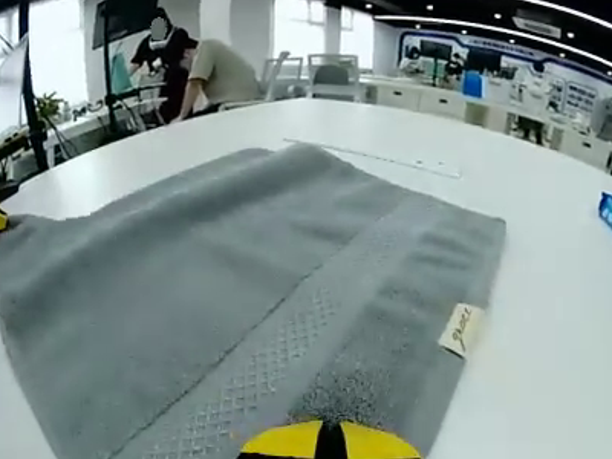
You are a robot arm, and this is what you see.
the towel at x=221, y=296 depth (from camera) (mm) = 180
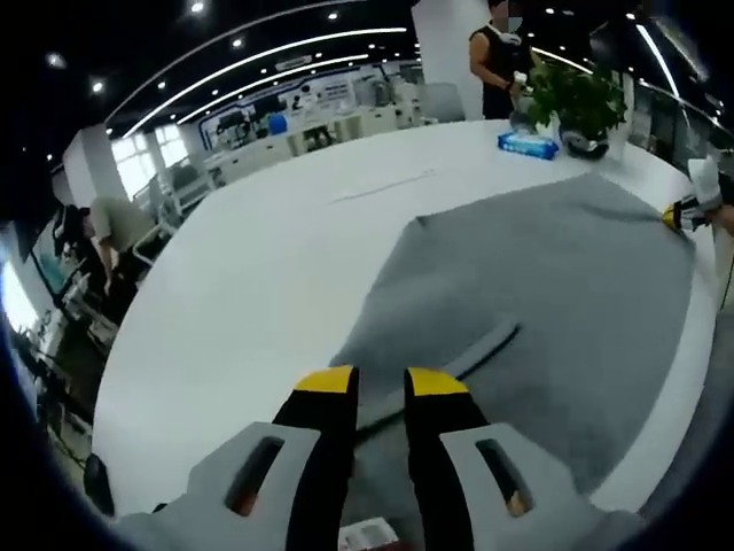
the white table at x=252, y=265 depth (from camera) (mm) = 317
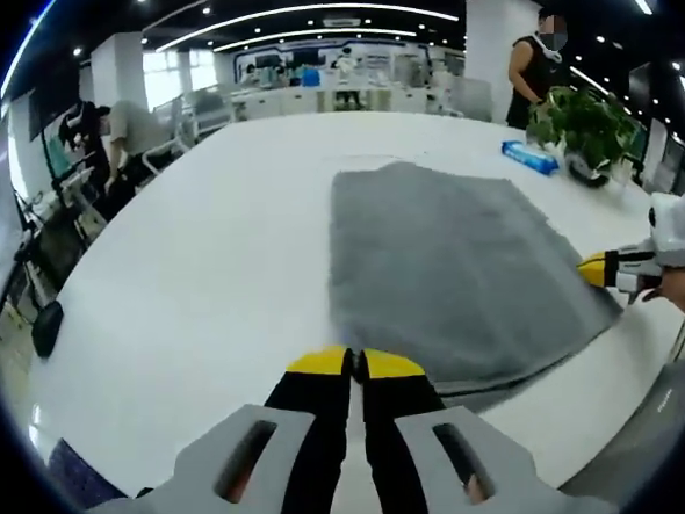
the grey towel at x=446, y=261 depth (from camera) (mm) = 240
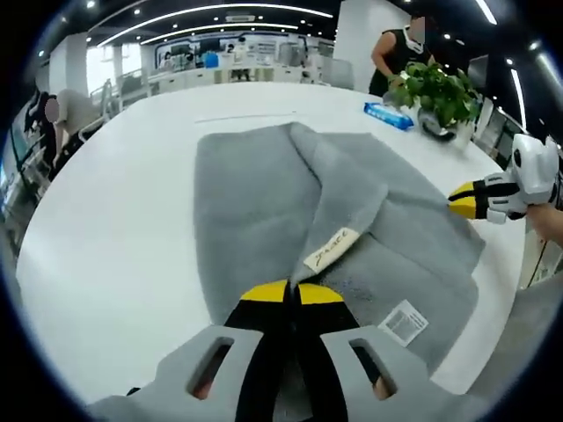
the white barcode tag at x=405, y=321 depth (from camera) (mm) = 95
